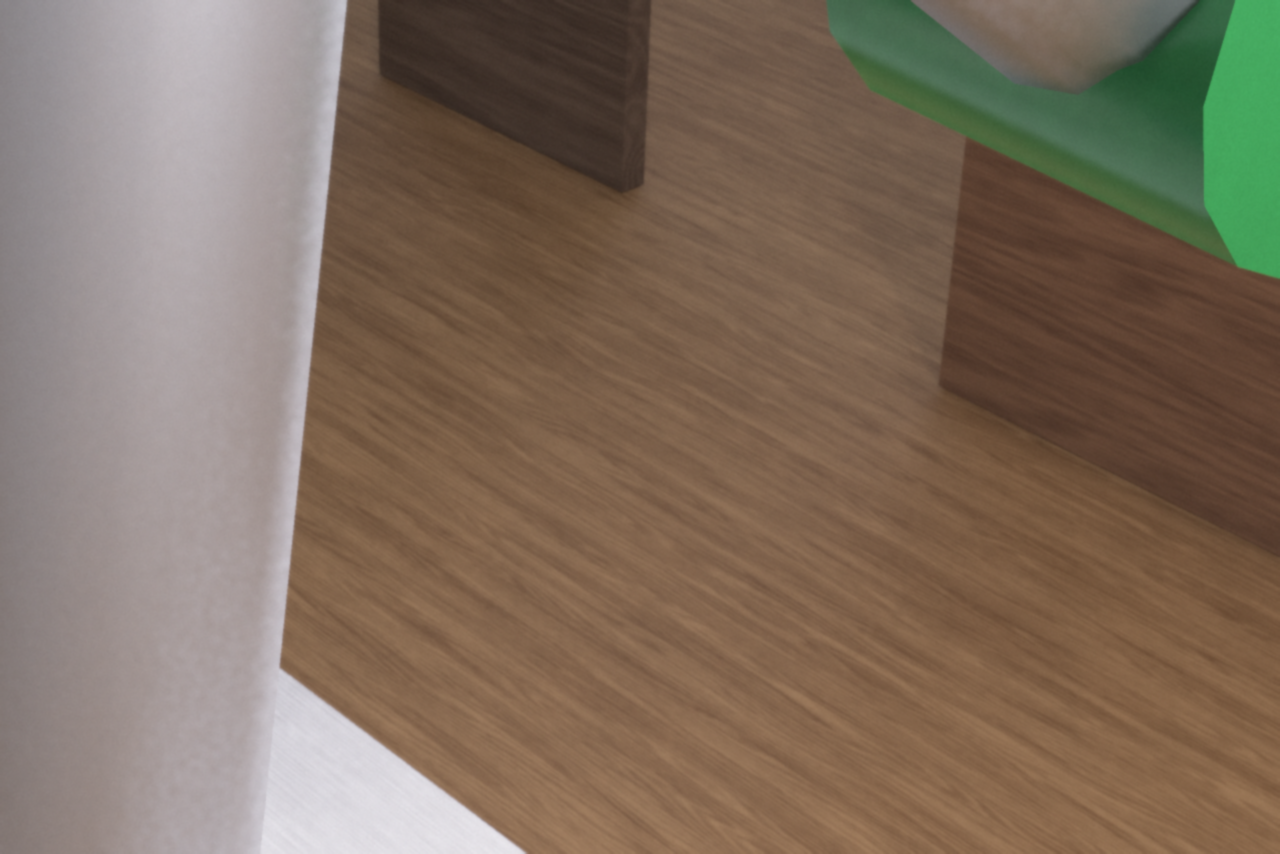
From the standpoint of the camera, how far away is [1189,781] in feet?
6.568

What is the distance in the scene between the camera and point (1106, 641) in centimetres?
216.5

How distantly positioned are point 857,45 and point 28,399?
0.281m

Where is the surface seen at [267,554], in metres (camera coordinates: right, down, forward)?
(-0.042, 0.014, 0.282)

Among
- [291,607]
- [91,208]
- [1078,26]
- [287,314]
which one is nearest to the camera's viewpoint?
[91,208]

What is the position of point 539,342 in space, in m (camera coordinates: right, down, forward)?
(-0.103, -0.087, 2.590)

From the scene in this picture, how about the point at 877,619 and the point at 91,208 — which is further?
the point at 877,619

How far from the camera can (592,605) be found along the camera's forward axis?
2.184 m

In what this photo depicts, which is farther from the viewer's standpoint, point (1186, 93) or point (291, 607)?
point (291, 607)

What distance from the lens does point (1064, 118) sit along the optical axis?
0.459 m

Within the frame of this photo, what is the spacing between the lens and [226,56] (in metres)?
0.244

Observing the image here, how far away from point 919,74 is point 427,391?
2.024 metres

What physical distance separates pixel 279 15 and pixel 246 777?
95 millimetres

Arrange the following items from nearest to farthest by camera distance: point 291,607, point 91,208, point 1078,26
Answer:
point 91,208 < point 1078,26 < point 291,607

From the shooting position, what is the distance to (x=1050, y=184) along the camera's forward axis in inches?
92.11

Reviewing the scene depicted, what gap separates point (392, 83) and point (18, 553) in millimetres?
2948

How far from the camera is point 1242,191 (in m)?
0.446

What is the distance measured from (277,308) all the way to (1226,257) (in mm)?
238

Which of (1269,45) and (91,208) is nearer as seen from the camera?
(91,208)

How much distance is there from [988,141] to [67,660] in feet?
0.902

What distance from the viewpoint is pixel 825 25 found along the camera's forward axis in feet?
11.106

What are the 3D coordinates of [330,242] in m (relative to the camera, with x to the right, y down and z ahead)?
(-0.340, -0.203, 2.771)

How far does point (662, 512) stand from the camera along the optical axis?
231.8cm
